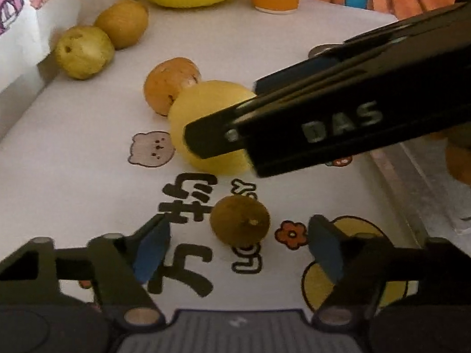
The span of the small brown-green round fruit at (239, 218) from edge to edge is 1.1in.
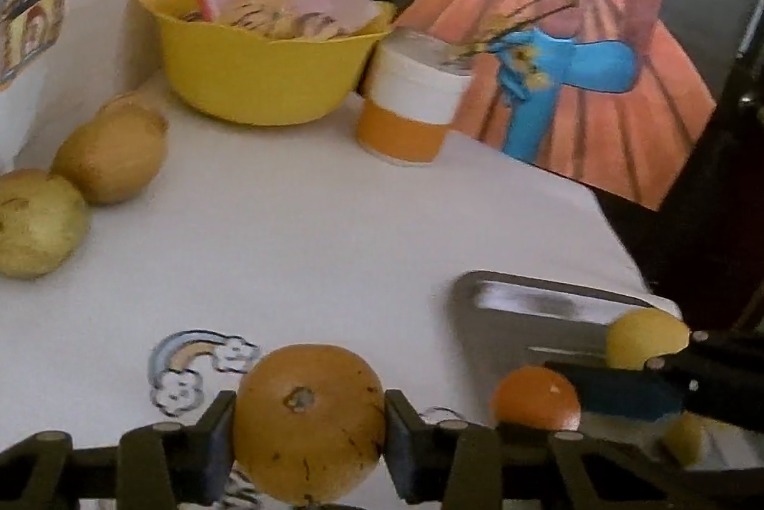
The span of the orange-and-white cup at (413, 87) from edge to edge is 3.2in.
